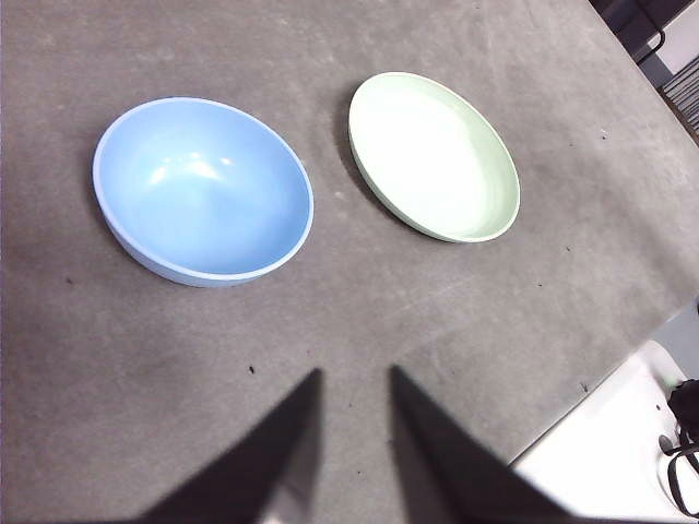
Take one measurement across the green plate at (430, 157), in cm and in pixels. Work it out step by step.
True size ~ 19.8 cm
Edges: (359, 86), (504, 231)
Size in pixels = sqrt((504 - 359)**2 + (231 - 86)**2) = 205 px
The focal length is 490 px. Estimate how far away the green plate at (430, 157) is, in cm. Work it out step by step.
Depth = focal length * true size / size in pixels = 490 * 19.8 / 205 = 47.3 cm
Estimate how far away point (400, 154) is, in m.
0.493
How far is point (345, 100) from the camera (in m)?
0.496
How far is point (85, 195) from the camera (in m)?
0.332
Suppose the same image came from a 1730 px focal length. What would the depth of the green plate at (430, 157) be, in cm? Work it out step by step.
Depth = focal length * true size / size in pixels = 1730 * 19.8 / 205 = 167.1 cm
